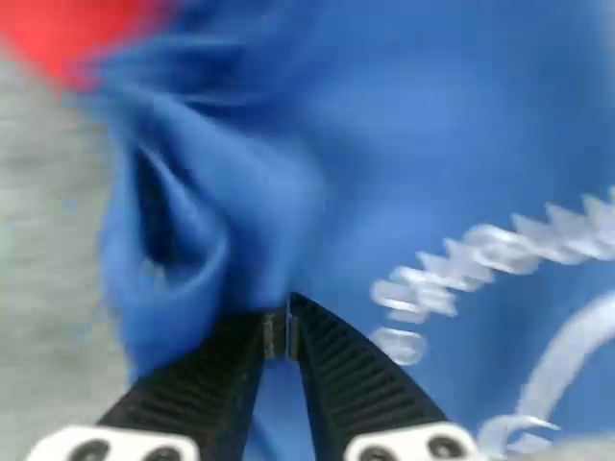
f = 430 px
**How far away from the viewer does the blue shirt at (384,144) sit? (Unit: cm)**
13.2 cm.

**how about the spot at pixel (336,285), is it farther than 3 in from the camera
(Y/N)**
Y.

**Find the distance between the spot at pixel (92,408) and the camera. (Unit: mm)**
171 mm.

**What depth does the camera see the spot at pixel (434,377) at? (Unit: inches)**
6.3 in.

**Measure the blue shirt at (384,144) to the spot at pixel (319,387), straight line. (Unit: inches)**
2.9 in.

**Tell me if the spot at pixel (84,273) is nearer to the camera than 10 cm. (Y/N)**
N.

